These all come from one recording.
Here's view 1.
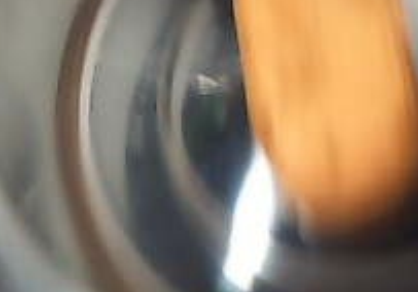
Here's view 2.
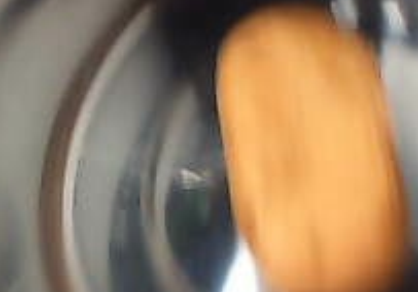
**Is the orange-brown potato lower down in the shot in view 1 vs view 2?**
no

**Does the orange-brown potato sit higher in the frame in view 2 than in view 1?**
no

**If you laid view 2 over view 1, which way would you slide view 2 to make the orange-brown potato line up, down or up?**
up

